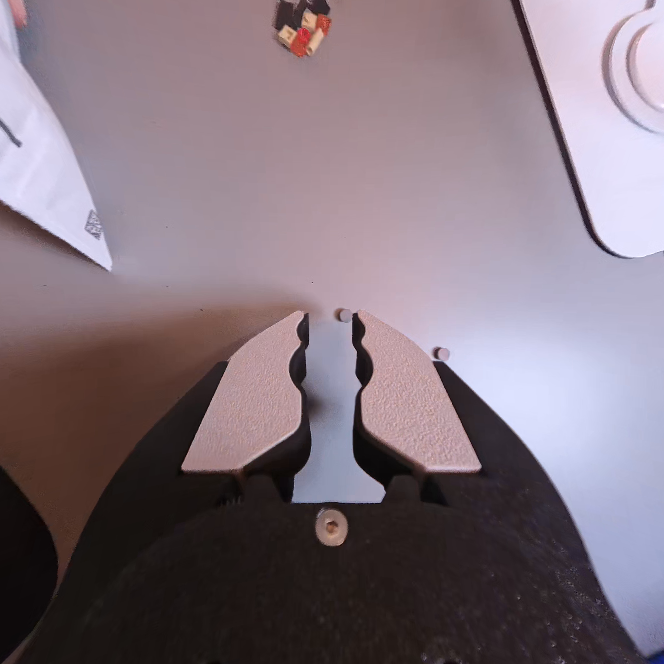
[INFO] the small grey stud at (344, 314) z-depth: 16 cm.
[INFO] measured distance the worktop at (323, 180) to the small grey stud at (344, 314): 8 cm.
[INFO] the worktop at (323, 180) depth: 17 cm.
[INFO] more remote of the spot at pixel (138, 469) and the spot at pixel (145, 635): The spot at pixel (138, 469).
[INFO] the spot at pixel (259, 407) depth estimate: 8 cm.
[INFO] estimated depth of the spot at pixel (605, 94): 19 cm.
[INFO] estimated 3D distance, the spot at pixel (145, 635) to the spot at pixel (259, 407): 4 cm.
